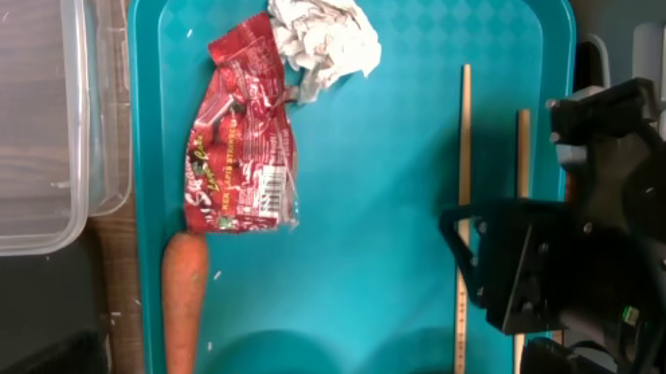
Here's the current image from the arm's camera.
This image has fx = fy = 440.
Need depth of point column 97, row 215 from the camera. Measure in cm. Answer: 28.2 cm
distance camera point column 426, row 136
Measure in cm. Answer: 32.1 cm
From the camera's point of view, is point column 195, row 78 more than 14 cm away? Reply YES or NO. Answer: YES
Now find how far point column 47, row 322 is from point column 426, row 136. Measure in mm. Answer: 290 mm
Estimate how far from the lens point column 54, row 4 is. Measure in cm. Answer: 26.8 cm
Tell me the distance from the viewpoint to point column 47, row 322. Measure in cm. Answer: 27.7 cm
